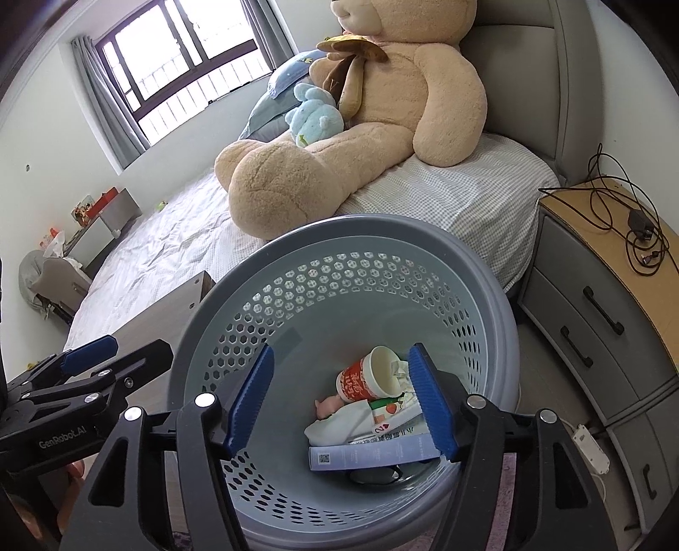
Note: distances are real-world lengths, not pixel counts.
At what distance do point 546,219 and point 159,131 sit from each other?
2361 millimetres

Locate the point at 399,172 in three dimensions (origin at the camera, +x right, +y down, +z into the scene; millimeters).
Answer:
(133, -266, 542)

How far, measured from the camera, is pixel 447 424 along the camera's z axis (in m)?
0.07

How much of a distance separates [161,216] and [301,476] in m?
1.40

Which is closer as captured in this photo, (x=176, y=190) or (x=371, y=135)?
(x=371, y=135)

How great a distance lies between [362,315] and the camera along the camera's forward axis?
312 millimetres

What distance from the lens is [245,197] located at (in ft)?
1.14

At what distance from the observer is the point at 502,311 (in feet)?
0.39

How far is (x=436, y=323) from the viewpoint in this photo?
0.777ft

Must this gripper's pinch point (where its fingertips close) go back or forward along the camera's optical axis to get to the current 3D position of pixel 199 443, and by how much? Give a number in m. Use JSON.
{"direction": "back", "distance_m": 0.075}

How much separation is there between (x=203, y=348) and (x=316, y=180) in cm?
29.2

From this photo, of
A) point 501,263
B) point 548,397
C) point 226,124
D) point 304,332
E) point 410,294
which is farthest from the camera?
point 226,124

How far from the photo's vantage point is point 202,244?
640mm

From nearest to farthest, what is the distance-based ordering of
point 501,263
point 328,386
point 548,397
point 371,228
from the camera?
point 371,228 < point 328,386 < point 501,263 < point 548,397

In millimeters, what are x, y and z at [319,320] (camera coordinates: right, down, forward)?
(-26, 38, 317)

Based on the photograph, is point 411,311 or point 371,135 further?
point 371,135

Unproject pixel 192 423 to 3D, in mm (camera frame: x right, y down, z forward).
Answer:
(-44, 40, 61)

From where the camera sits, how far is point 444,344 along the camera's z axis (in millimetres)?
233

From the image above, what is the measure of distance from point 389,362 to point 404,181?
1.233ft

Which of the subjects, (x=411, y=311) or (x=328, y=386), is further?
(x=328, y=386)

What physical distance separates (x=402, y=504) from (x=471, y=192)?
0.50m

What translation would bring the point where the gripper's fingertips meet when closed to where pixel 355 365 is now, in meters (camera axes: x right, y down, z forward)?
(0.018, 0.067, 0.217)

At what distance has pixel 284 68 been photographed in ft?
2.40

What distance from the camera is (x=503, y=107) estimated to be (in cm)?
45.6

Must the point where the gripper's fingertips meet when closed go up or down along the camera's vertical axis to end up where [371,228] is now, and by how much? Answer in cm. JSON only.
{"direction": "up", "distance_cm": 9.0}

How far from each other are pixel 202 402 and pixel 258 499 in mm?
135

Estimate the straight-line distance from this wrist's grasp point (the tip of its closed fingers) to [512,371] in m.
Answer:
0.08
